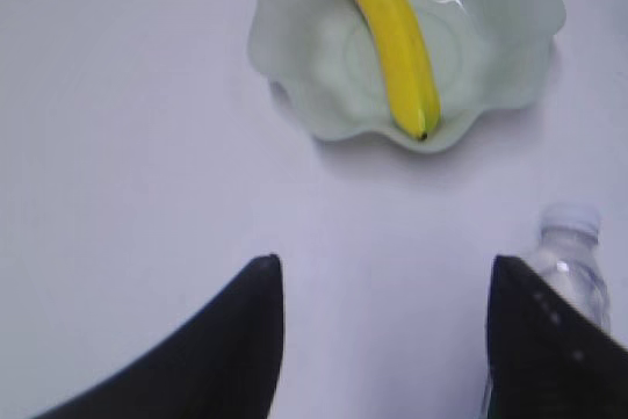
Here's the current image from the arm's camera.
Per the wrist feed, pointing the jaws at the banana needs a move up.
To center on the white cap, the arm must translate right.
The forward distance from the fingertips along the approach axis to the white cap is 0.229 m.
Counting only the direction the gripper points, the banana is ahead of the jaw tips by 0.313 m.
